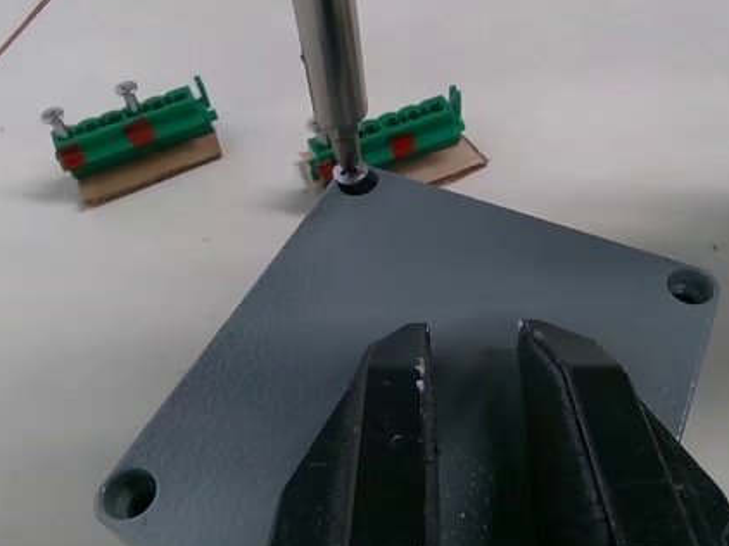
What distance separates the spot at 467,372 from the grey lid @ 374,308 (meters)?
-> 0.021 meters
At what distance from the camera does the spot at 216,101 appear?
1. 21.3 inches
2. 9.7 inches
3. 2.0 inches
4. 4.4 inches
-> 2
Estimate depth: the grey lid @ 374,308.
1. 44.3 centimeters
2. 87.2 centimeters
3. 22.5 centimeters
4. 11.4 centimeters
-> 4
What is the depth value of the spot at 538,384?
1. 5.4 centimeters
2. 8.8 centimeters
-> 2
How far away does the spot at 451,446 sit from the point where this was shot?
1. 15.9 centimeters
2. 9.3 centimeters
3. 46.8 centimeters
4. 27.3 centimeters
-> 2
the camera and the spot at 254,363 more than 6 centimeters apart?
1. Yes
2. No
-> 1
